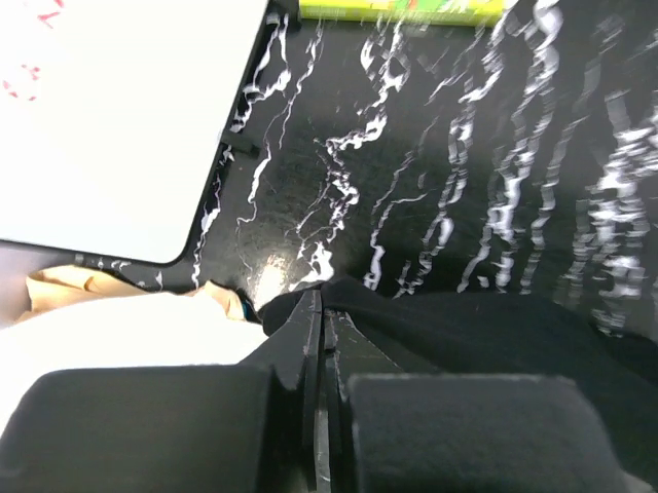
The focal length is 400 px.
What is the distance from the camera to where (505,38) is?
40.1cm

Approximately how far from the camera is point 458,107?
0.403 metres

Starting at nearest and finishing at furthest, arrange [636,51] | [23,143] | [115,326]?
[23,143] < [115,326] < [636,51]

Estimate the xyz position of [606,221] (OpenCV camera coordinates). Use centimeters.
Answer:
(27.7, -2.9, 39.8)

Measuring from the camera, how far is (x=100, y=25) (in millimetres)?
281

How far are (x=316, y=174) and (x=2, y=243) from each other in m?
0.262

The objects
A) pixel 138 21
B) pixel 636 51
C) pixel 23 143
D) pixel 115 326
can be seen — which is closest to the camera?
pixel 23 143

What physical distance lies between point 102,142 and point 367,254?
25.1 centimetres

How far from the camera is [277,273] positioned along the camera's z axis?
16.20 inches

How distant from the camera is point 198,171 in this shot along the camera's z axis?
1.251ft

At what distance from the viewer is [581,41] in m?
0.398

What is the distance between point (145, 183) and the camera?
1.118 ft

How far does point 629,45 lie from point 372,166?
0.283m

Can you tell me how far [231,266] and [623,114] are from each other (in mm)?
424

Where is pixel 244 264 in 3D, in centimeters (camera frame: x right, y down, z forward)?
(-8.9, 1.5, 41.3)

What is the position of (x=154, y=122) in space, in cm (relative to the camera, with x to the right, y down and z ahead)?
(-14.7, -10.7, 33.2)

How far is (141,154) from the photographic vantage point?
0.331m

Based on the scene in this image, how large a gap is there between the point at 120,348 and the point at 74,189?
14.9cm

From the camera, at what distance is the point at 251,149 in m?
0.411

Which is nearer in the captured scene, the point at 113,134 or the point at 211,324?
the point at 113,134

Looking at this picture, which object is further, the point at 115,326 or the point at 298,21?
the point at 298,21

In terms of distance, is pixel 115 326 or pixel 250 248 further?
pixel 250 248

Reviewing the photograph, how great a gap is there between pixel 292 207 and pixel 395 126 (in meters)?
0.133
